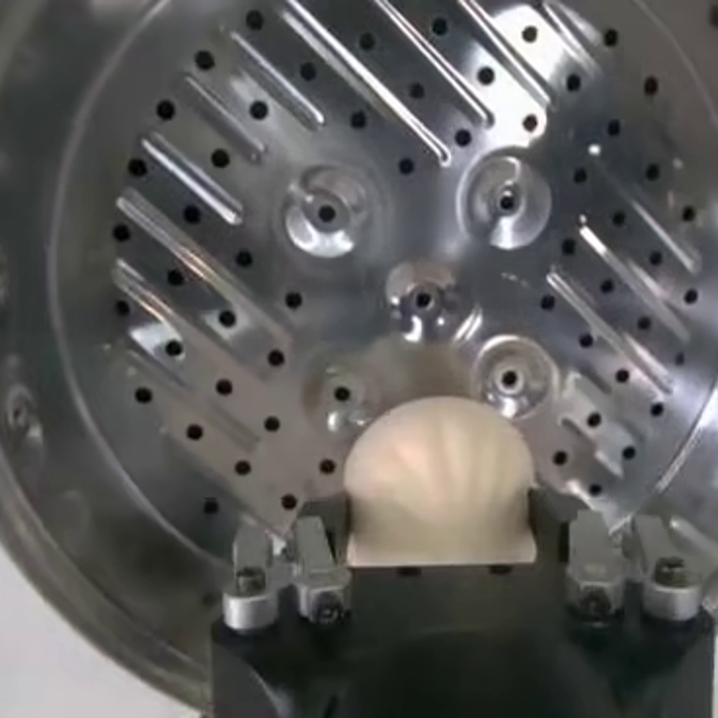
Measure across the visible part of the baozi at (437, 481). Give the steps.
Physical size ≈ 7.0 cm
Endpoints: (344, 483), (533, 479)
Size in the image = √((533 - 344)² + (483 - 479)²) = 189 px
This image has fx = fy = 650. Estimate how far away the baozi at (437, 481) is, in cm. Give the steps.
Depth = focal length · physical size / size in the image = 650 · 7.0 / 189 = 24.1 cm
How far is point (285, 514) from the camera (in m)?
0.28
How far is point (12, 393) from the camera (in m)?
0.21
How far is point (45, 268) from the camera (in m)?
0.23
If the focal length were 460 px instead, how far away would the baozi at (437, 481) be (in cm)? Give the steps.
Depth = focal length · physical size / size in the image = 460 · 7.0 / 189 = 17.0 cm
